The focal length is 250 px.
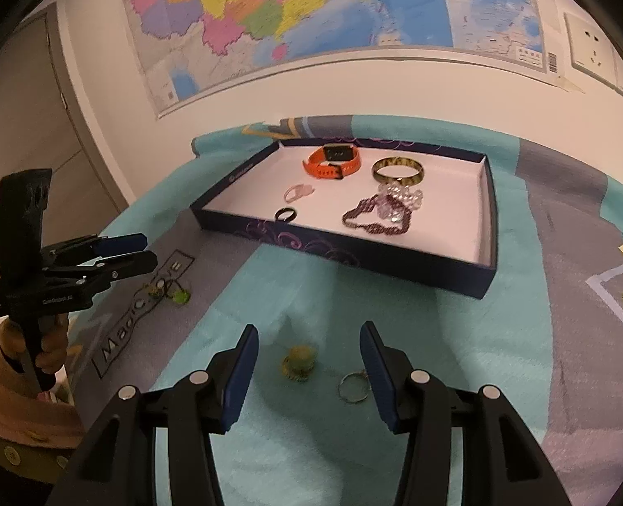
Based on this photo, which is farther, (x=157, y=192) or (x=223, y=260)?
(x=157, y=192)

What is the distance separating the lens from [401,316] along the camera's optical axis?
0.15m

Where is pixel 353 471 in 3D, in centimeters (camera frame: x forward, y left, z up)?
(8.9, -2.2, -10.9)

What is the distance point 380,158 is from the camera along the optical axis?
298 mm

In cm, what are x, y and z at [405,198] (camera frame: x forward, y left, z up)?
(21.3, -8.5, 5.0)

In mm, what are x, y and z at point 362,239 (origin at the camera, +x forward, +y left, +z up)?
(164, -34, 9)

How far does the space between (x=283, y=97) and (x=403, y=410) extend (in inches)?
18.85

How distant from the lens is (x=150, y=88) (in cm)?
52.1

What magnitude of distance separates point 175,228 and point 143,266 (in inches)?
5.77

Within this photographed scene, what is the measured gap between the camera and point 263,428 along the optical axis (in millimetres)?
115

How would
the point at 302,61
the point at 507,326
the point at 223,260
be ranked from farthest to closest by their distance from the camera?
the point at 302,61
the point at 223,260
the point at 507,326

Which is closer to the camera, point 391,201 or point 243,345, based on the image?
point 243,345

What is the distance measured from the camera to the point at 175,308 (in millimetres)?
197

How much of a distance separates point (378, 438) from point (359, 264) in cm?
12.0

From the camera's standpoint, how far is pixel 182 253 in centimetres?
25.4

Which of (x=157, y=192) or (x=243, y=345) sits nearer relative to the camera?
(x=243, y=345)

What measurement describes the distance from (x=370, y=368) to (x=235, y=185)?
28.6 centimetres

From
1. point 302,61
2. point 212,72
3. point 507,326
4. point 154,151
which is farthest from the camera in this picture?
point 154,151

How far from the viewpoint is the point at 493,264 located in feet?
0.42

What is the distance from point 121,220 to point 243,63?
1.271 ft

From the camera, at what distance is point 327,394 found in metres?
0.12

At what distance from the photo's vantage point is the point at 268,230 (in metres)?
0.21

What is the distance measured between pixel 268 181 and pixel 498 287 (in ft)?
0.95
